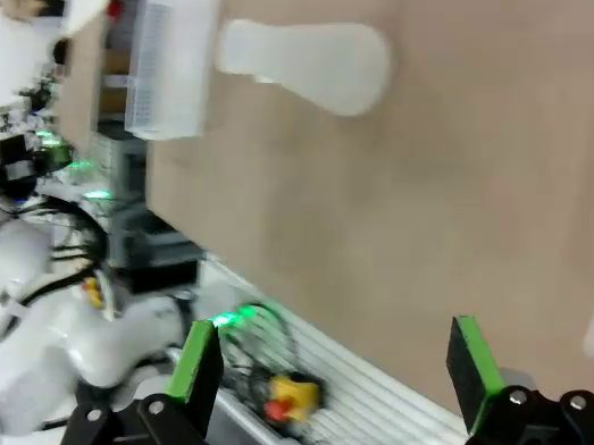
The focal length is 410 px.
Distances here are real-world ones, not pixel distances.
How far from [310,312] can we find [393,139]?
254mm

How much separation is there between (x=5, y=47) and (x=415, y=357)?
16.236ft

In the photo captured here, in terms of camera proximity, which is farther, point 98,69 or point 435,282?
point 98,69

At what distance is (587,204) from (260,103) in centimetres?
44.7

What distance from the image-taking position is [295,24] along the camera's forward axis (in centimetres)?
50.7

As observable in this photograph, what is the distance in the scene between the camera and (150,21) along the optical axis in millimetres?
757

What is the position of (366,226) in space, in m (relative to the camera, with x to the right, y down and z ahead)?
(0.077, 0.004, 0.452)

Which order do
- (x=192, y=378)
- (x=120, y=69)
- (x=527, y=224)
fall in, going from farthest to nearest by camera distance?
(x=120, y=69)
(x=527, y=224)
(x=192, y=378)

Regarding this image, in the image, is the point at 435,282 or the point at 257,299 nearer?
the point at 435,282

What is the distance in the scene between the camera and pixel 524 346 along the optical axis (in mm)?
320

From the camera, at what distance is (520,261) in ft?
1.052

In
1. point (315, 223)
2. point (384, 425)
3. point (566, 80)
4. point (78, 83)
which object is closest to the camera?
point (566, 80)

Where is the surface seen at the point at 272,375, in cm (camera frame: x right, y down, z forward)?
(-5.5, 32.4, 83.4)

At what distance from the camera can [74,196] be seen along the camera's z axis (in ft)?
5.310

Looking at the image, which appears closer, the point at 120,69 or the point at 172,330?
the point at 172,330

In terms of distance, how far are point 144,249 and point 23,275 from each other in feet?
4.583

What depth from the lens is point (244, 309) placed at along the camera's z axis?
88.0cm

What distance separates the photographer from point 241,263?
65.3 cm

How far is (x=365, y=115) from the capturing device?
0.438 meters

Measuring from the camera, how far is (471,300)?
0.359 meters

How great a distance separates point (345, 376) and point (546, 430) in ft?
2.118

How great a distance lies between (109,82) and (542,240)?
5.624ft

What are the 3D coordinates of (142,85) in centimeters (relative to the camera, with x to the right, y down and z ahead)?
(-33.1, -28.8, 80.2)
